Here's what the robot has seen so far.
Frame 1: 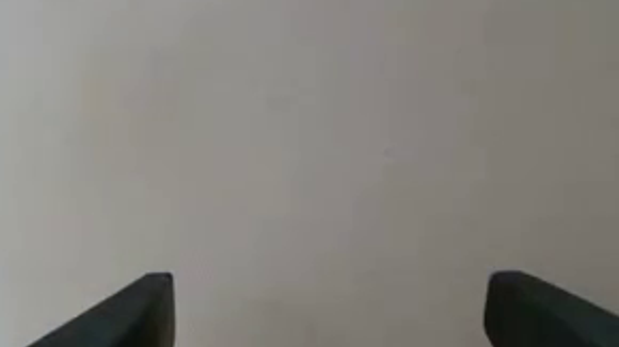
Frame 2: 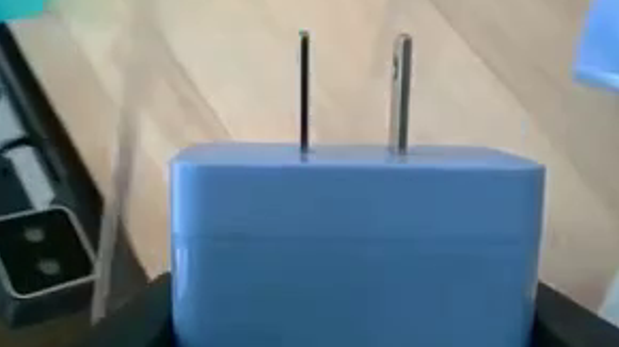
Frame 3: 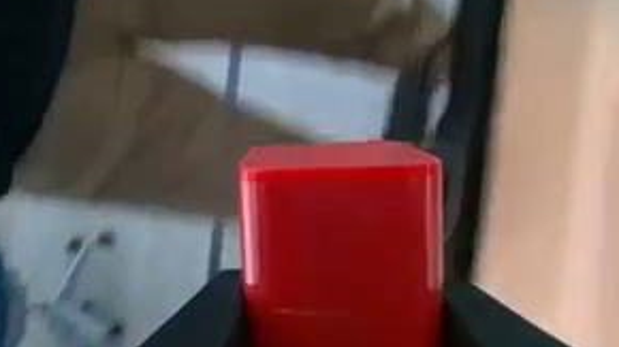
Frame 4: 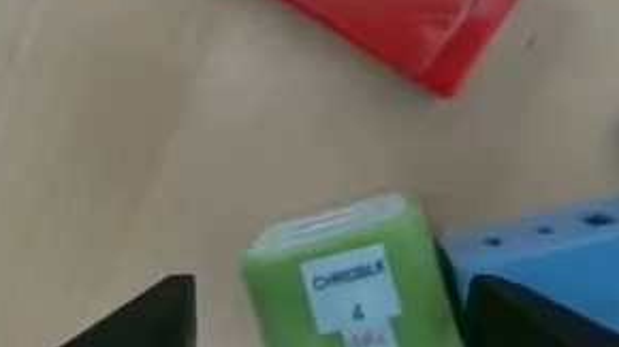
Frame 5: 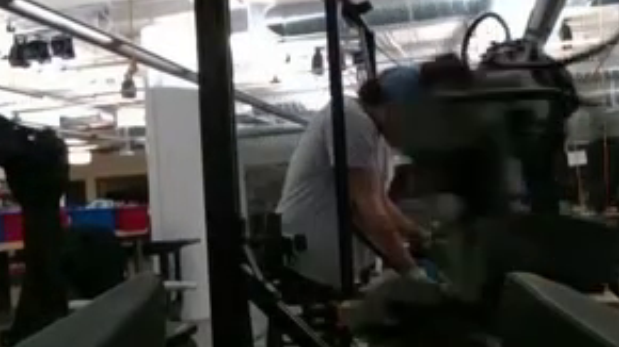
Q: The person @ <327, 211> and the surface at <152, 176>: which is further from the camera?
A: surface at <152, 176>
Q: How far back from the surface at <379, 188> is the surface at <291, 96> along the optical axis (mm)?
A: 3459
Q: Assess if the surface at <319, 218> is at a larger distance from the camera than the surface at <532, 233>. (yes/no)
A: Yes
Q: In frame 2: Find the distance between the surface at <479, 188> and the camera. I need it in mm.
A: 78
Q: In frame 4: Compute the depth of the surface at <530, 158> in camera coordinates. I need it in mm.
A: 135
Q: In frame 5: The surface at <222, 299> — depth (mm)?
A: 808
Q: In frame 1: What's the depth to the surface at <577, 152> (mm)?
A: 150
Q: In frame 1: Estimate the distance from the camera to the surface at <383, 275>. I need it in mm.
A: 155
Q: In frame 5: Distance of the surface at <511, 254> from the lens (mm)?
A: 414
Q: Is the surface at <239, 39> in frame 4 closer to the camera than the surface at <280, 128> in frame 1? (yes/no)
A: Yes
